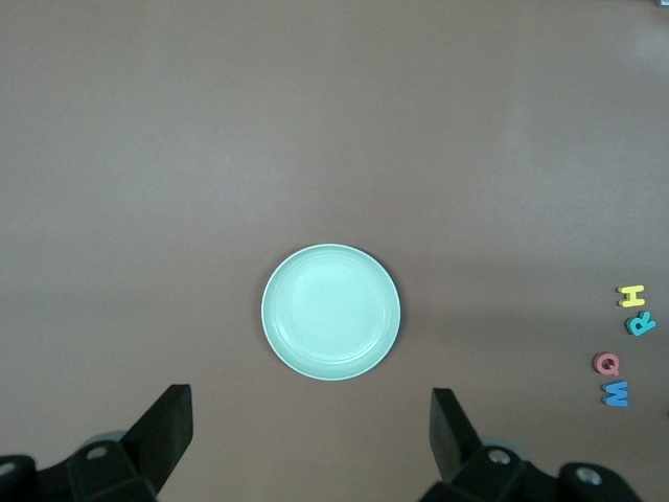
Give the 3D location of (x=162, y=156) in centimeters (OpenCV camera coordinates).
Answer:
(-25.8, -14.6, 59.4)

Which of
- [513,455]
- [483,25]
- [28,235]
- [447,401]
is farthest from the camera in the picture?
[28,235]

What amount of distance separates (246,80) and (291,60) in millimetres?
71

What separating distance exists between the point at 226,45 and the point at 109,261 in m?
0.364

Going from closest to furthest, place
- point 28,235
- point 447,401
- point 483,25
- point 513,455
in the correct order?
point 513,455 < point 447,401 < point 483,25 < point 28,235

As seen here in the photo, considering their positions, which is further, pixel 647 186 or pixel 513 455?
pixel 647 186

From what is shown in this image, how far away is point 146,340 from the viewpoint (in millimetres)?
620

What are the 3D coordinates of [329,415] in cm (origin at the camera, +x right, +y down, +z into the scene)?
(-1.2, 24.6, 62.1)

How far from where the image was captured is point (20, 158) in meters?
0.601

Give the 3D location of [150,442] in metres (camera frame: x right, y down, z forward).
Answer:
(-0.055, 0.055, 0.117)

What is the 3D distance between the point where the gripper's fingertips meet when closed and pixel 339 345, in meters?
0.447

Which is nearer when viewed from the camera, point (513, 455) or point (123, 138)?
point (513, 455)

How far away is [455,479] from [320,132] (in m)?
0.544

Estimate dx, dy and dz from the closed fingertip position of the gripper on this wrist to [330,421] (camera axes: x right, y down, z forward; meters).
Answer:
(0.000, 0.194, 0.458)

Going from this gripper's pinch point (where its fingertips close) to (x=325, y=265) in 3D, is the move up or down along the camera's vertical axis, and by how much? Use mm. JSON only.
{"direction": "up", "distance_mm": 48}

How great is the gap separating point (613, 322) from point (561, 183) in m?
0.221

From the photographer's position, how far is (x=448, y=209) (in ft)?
1.929

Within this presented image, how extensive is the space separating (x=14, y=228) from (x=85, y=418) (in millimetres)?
314

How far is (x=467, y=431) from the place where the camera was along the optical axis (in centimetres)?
11.8

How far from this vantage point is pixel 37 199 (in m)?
0.605

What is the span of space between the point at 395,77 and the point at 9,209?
0.608 metres

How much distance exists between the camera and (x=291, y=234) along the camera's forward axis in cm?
59.9

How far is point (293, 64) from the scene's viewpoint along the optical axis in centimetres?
57.7

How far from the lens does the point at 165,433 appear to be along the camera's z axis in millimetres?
127

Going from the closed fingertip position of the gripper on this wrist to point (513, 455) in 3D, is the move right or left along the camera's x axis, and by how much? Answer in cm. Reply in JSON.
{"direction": "right", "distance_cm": 5.6}

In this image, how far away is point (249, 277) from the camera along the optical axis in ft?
1.989
